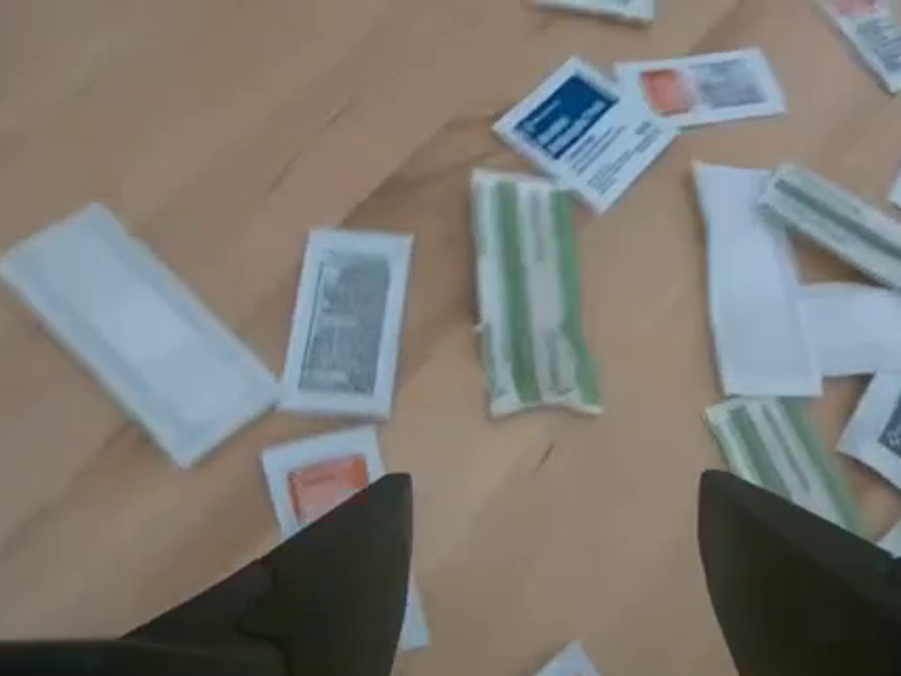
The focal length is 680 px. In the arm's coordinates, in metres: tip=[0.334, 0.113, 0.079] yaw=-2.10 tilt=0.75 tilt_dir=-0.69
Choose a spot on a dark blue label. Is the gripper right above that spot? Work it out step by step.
Dark blue label: at (561, 118)
Spot straight below the gripper: (490, 564)
Error right in the picture ≈ 0.024 m
Error up in the picture ≈ 0.155 m
Picture right, in the arm's axes = (cos(yaw), sin(yaw)) = (cos(-2.10), sin(-2.10)) = (-0.505, -0.863)
Picture up, in the arm's axes = (-sin(yaw), cos(yaw)) = (0.863, -0.505)
Move = error right * picture right + error up * picture up = 0.024 * (-0.505, -0.863) + 0.155 * (0.863, -0.505) = (0.122, -0.099) m
Target = tip + move = (0.334, 0.113) + (0.122, -0.099) = (0.456, 0.014) m
Distance to move = sqrt(0.122^2 + (-0.099)^2) = 0.157 m
Lined up (within 0.02 m)? 0.157 >= 0.02, so no
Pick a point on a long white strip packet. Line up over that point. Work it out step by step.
Long white strip packet: at (121, 314)
Spot straight below the gripper: (490, 564)
Error right in the picture ≈ -0.109 m
Error up in the picture ≈ 0.067 m
Picture right, in the arm's axes = (cos(yaw), sin(yaw)) = (cos(-2.10), sin(-2.10)) = (-0.505, -0.863)
Picture up, in the arm's axes = (-sin(yaw), cos(yaw)) = (0.863, -0.505)
Move = error right * picture right + error up * picture up = -0.109 * (-0.505, -0.863) + 0.067 * (0.863, -0.505) = (0.113, 0.060) m
Target = tip + move = (0.334, 0.113) + (0.113, 0.060) = (0.447, 0.173) m
Distance to move = sqrt(0.113^2 + 0.060^2) = 0.128 m
Lined up before moving (within 0.02 m)? 0.128 >= 0.02, so no
